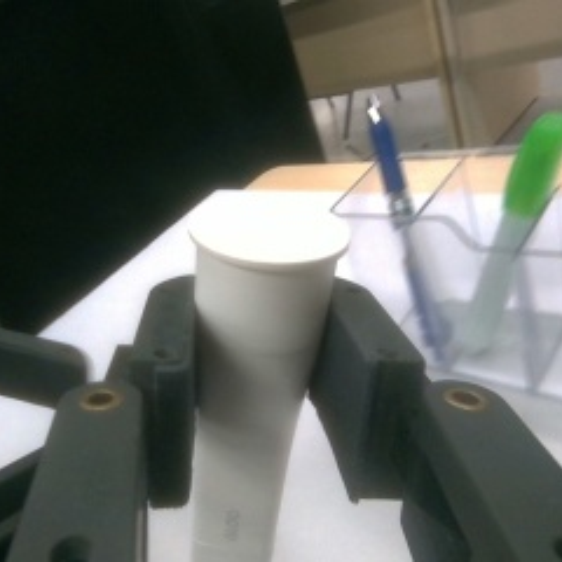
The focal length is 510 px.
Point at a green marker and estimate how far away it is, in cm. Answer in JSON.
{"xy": [544, 148], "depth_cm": 20.2}
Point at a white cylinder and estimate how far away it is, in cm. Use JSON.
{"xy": [270, 240], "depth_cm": 7.9}
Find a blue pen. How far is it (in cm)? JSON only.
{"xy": [436, 331], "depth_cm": 25.8}
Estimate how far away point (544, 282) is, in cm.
19.9
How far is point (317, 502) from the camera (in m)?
0.244
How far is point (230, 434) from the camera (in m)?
0.087
